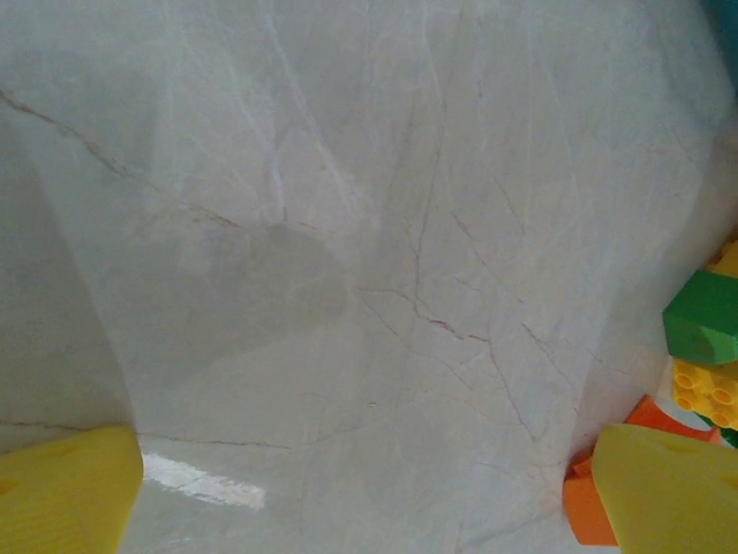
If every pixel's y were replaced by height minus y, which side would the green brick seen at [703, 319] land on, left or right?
right
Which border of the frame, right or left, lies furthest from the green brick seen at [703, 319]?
left
